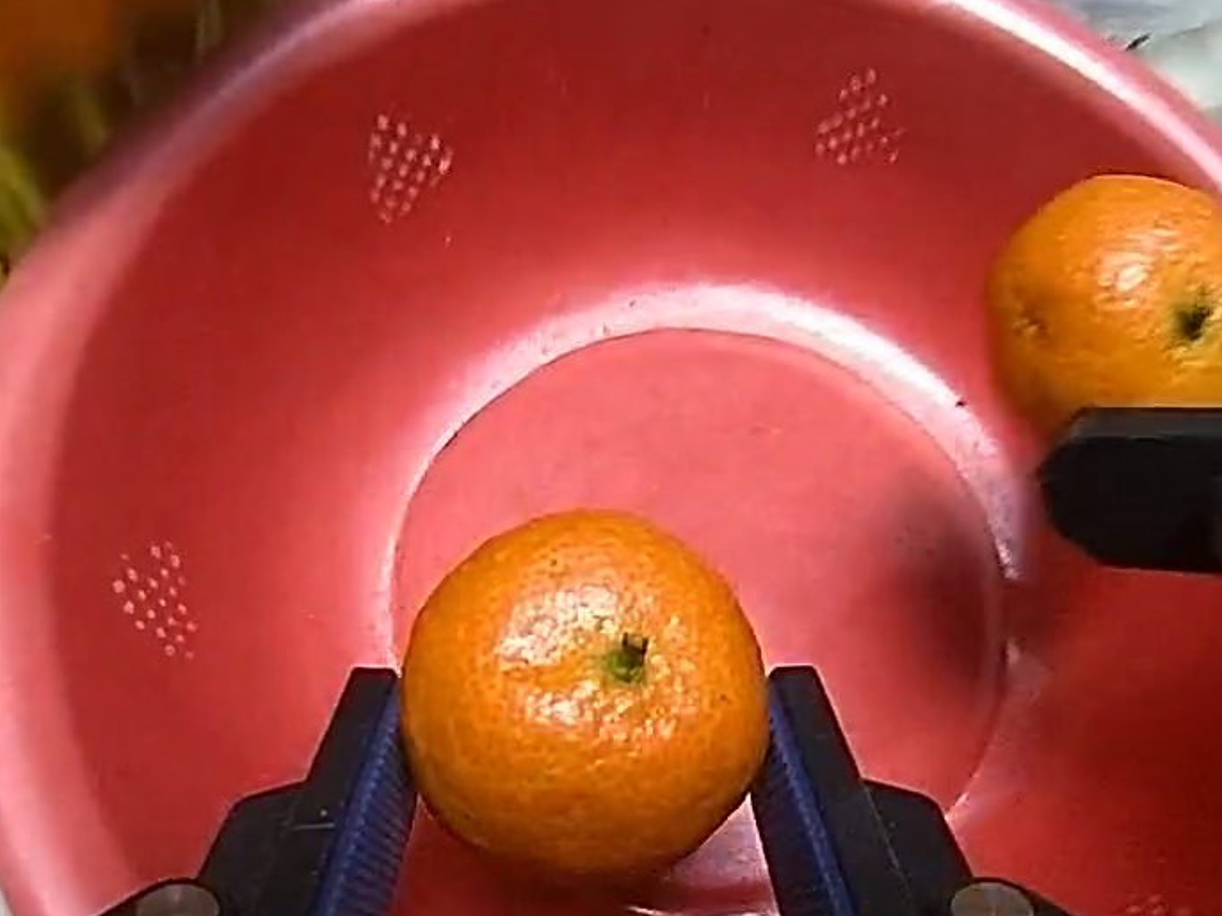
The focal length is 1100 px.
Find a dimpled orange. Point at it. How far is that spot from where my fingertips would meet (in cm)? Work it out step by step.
Where the fingertips would meet: at (577, 708), depth ≈ 13.1 cm
Dimpled orange: at (589, 715), depth ≈ 9.8 cm
Ahead = object depth − fingertip depth = 9.8 − 13.1 = -3.3 cm
Right of the fingertips ≈ 0.1 cm
Down from the fingertips ≈ -0.8 cm
Total distance = √(ahead² + right² + down²) = √((-3.3)² + 0.1² + (-0.8)²) = 3.4 cm
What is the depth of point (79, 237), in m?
0.13
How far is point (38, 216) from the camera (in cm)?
14.4
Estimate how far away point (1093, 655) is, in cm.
16.2
